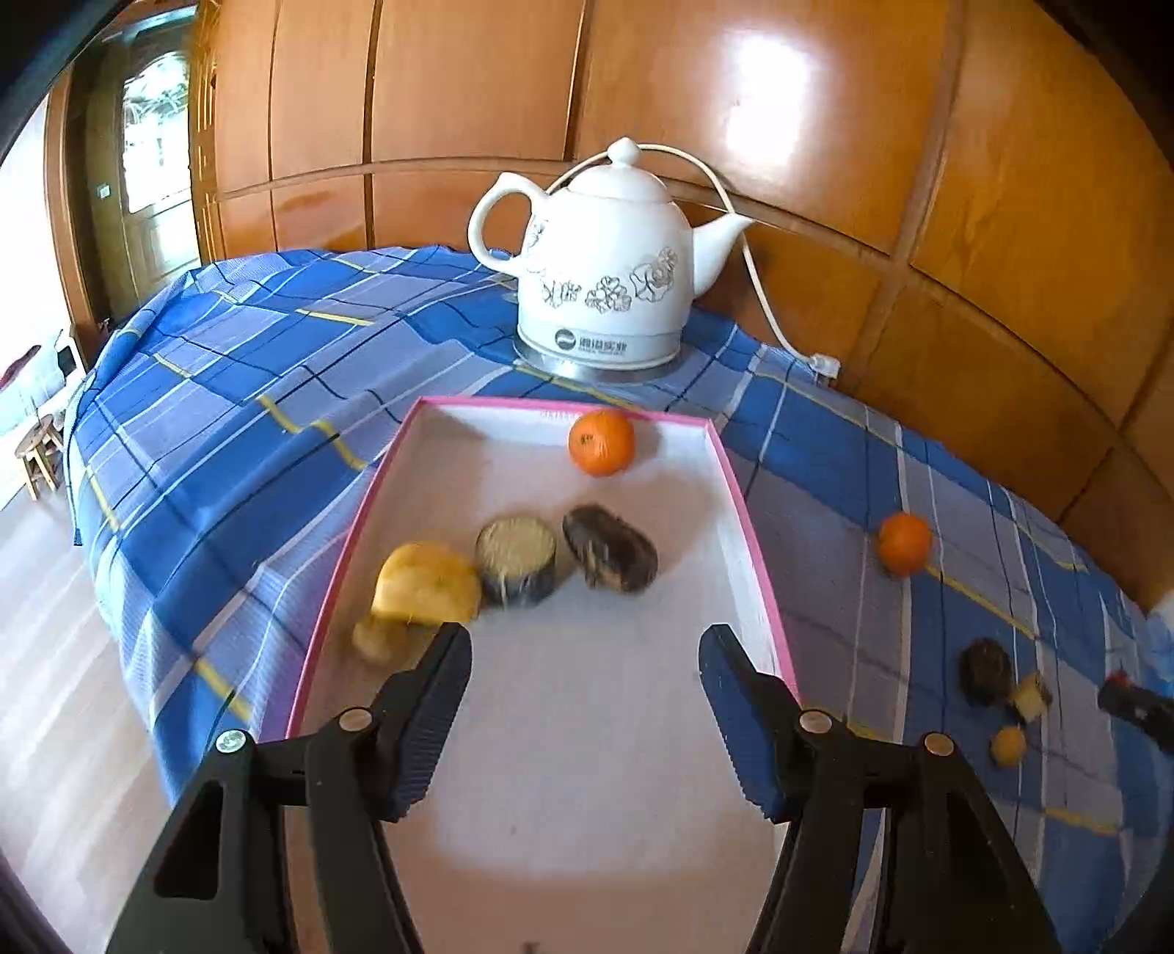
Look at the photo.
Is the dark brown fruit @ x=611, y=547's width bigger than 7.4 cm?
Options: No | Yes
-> No
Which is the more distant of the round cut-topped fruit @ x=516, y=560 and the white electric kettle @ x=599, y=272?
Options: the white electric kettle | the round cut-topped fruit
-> the white electric kettle
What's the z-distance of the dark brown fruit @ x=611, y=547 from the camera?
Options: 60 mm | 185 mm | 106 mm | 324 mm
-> 185 mm
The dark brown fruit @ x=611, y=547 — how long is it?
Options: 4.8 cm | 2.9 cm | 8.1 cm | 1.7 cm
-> 4.8 cm
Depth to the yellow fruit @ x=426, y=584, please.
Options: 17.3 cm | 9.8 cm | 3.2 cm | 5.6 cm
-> 17.3 cm
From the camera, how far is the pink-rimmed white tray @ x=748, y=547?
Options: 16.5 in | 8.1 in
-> 8.1 in
